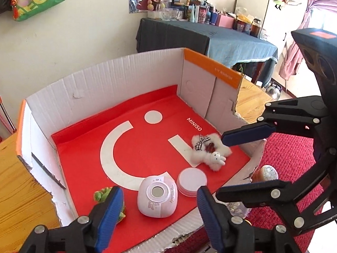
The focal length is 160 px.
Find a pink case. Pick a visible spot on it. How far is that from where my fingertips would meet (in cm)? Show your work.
Where the fingertips would meet: at (159, 190), depth ≈ 13.1 cm
Pink case: at (157, 200), depth ≈ 16.8 cm
Ahead = object depth - fingertip depth = 16.8 - 13.1 = 3.7 cm
Right of the fingertips ≈ -0.3 cm
Down from the fingertips ≈ 2.1 cm
Straight-line distance = √(ahead² + right² + down²) = √(3.7² + (-0.3)² + 2.1²) = 4.3 cm
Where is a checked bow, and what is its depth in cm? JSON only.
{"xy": [200, 144], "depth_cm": 22.7}
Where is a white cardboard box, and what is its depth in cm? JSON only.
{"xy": [107, 80], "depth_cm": 22.3}
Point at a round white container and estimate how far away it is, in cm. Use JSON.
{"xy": [192, 181], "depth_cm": 19.7}
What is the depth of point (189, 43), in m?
0.72
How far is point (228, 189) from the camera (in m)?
0.11
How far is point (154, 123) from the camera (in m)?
0.28
